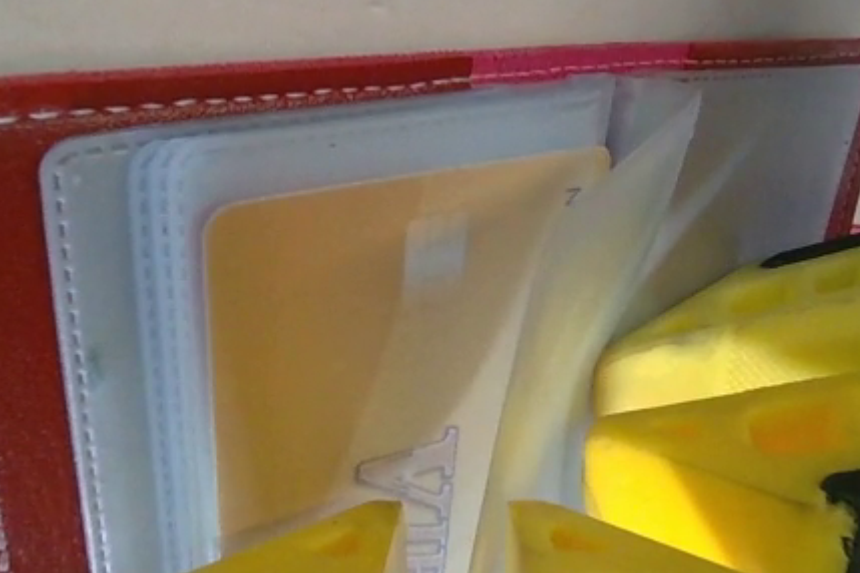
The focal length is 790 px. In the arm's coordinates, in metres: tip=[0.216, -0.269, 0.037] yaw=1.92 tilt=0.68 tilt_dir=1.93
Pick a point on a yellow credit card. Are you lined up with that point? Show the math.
Yellow credit card: at (321, 347)
Spot straight below the gripper: (407, 496)
Error right in the image ≈ -0.011 m
Error up in the image ≈ 0.026 m
Image right, in the arm's axes = (cos(yaw), sin(yaw)) = (cos(1.92), sin(1.92)) = (-0.342, 0.940)
Image up, in the arm's axes = (-sin(yaw), cos(yaw)) = (-0.940, -0.342)
Move = error right × image right + error up × image up = -0.011 × (-0.342, 0.940) + 0.026 × (-0.940, -0.342) = (-0.021, -0.019) m
Target = tip + move = (0.216, -0.269) + (-0.021, -0.019) = (0.195, -0.288) m
Length of the move = √((-0.021)² + (-0.019)²) = 0.028 m
Lined up (within 0.02 m)? 0.028 ≥ 0.02, so no
